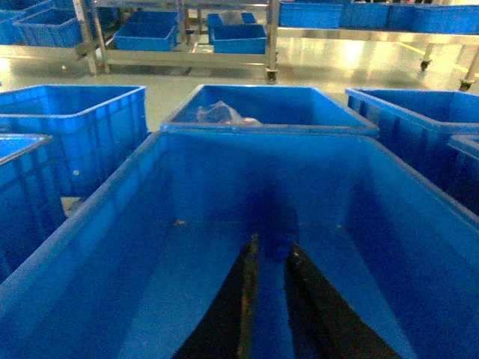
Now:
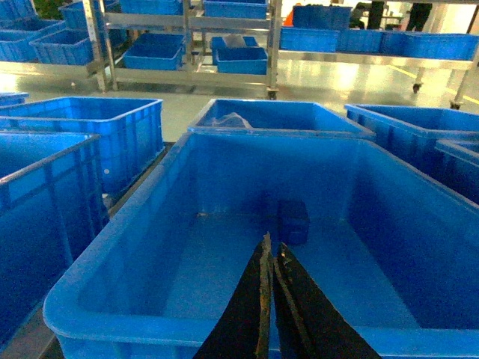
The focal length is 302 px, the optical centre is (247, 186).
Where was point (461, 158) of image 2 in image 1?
[477, 159]
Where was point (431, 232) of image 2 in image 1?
[445, 264]
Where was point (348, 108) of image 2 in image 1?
[350, 93]
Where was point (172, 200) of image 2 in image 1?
[128, 221]
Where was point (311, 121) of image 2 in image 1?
[308, 109]
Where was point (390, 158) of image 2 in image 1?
[395, 163]
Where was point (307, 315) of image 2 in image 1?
on the gripper
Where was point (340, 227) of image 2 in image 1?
[336, 236]
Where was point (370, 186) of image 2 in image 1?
[370, 193]
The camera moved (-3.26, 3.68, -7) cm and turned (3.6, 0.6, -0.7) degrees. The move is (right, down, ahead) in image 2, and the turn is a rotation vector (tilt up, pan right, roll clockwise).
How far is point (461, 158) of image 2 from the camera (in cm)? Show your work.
Same point in image 1: (477, 159)
Lens distortion: small
Without the rotation = (477, 159) rotated by (-3.6, -0.6, 0.7) degrees = (471, 181)
Shift in y = 181 - 158 = 23 px
Pixels from centre = 181 - 186 = -5 px
Depth = (focal length × move down - pixels from centre × move ahead) / shift = (302 × 3.68 - (-5) × (-7)) / 23 = (1111.36 - 35) / 23 = 1076.36 / 23 = 46.8 cm
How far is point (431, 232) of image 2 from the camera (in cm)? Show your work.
Same point in image 1: (445, 264)
Lens distortion: small
Without the rotation = (445, 264) rotated by (-3.6, -0.6, 0.7) degrees = (443, 286)
Shift in y = 286 - 232 = 54 px
Pixels from centre = 286 - 186 = 100 px
Depth = (focal length × move down - pixels from centre × move ahead) / shift = (302 × 3.68 - 100 × (-7)) / 54 = (1111.36 - (-700)) / 54 = 1811.36 / 54 = 33.5 cm
